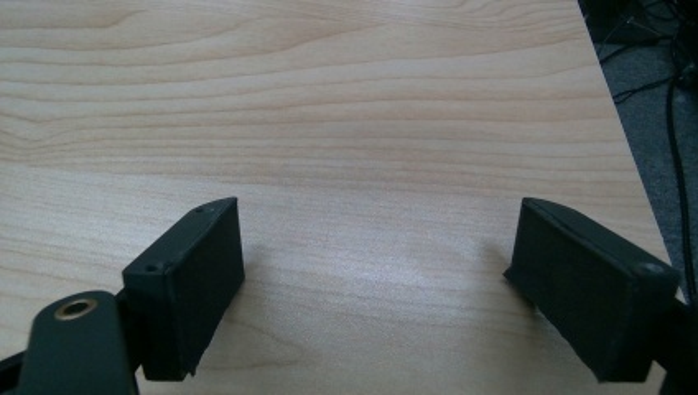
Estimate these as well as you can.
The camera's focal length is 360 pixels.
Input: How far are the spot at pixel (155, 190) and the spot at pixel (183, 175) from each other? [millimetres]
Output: Around 10mm.
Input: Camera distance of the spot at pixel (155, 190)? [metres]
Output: It's about 0.12m away.
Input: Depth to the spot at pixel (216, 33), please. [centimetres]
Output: It's about 15cm away.
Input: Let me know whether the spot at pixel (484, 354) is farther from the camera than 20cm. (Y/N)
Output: N
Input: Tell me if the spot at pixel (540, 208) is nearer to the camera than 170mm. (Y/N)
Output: Y
